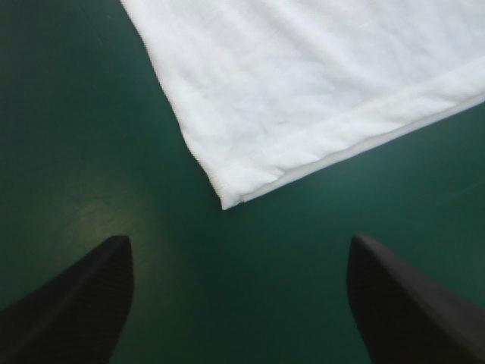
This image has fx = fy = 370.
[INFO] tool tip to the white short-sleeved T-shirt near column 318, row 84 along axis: 10.8 centimetres
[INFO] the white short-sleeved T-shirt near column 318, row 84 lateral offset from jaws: right 4.3 centimetres
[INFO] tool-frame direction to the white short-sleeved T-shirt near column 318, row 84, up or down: up
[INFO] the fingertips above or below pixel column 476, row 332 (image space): above
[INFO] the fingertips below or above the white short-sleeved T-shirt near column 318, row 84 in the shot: below
